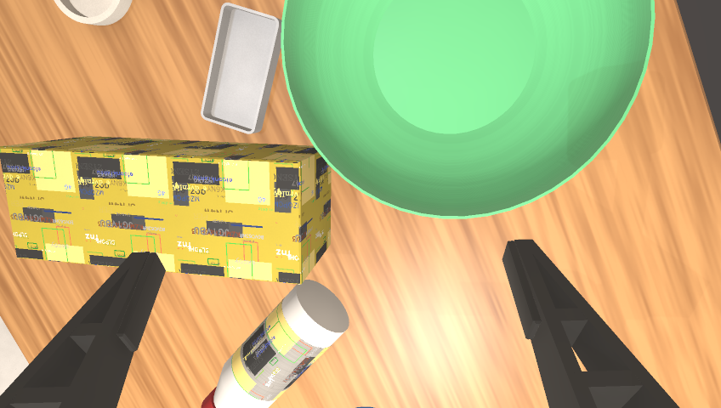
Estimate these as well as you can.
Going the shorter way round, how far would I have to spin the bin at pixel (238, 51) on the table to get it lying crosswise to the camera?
73°
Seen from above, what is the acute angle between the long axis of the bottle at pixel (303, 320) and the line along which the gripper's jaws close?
47°
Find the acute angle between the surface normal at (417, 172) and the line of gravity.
47°
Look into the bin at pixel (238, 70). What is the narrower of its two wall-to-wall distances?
3.4cm
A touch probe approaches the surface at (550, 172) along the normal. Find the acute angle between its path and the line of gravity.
76°
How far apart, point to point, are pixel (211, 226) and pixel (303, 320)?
8.0cm
